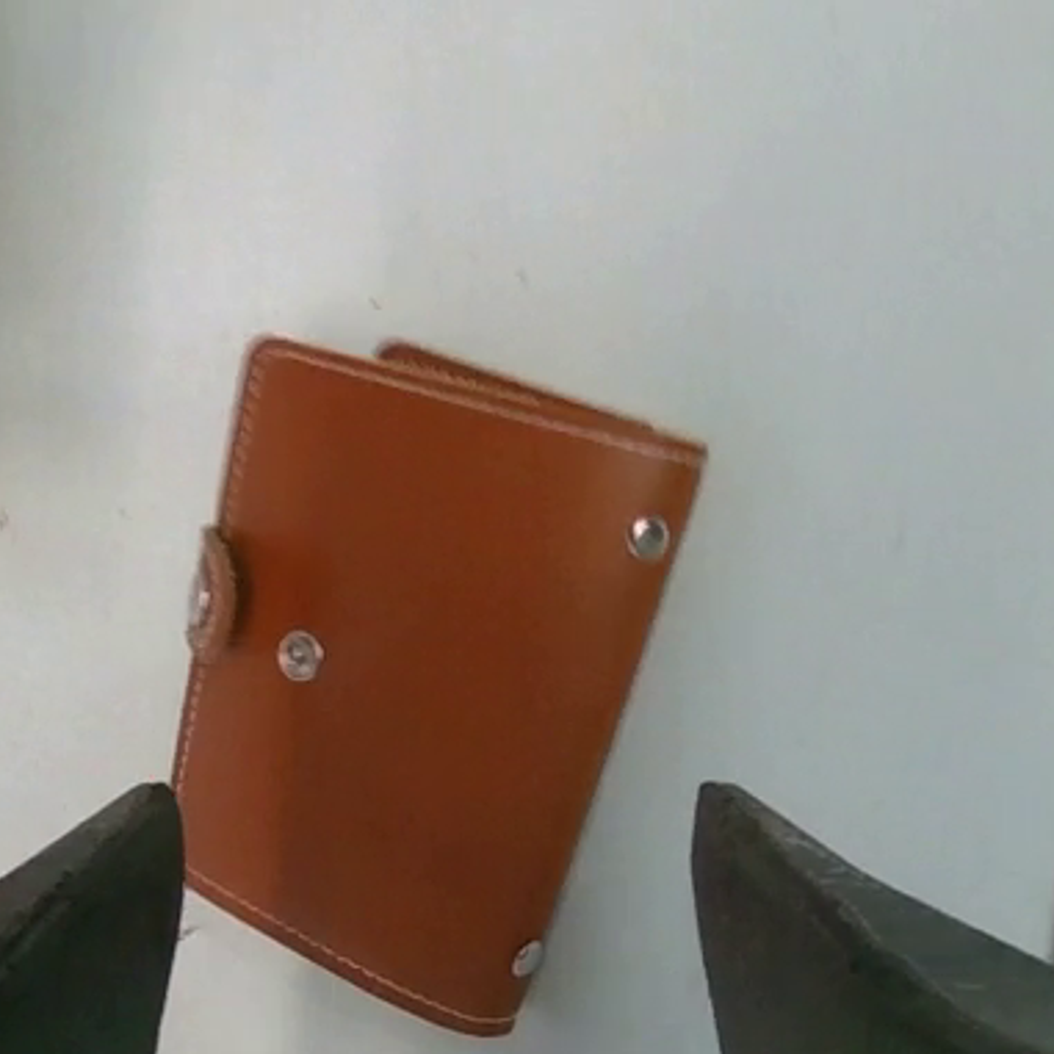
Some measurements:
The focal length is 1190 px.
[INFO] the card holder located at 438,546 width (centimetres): 7.8
